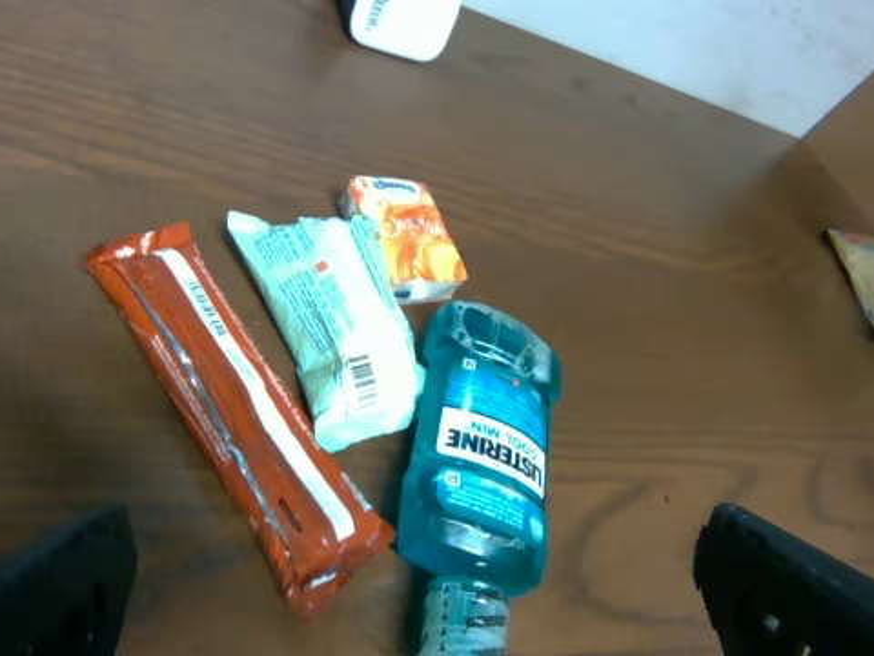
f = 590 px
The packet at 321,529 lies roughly 14.6cm from the fingertips.
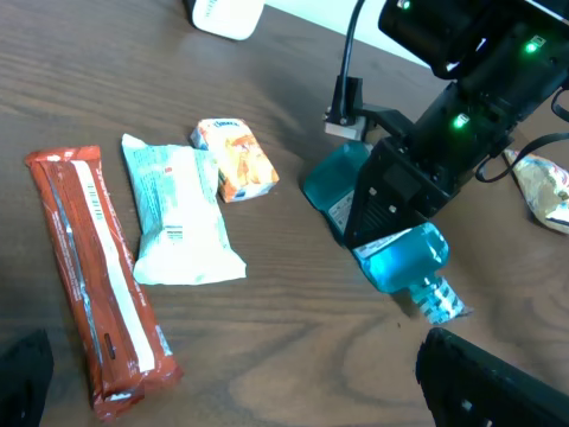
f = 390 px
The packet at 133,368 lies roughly 13.5cm from the fingertips.
